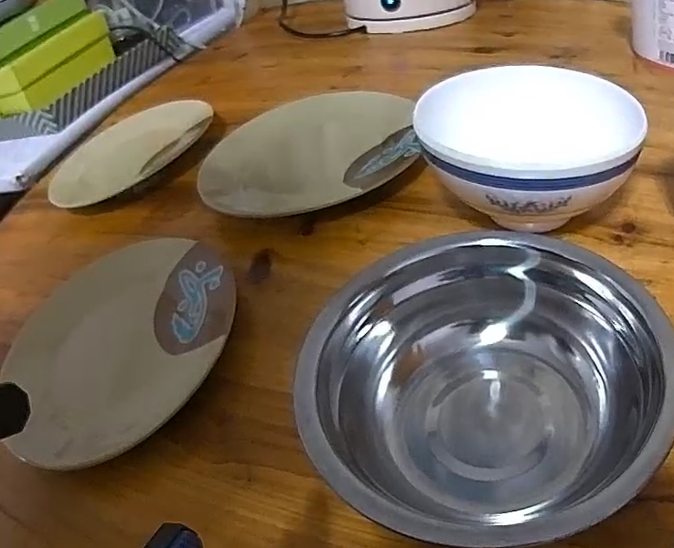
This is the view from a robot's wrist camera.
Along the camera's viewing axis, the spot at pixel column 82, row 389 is 26.1 cm out.
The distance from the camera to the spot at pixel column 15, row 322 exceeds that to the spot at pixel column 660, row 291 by 10.9 cm.
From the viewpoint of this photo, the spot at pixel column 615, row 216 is 26.8 cm away.
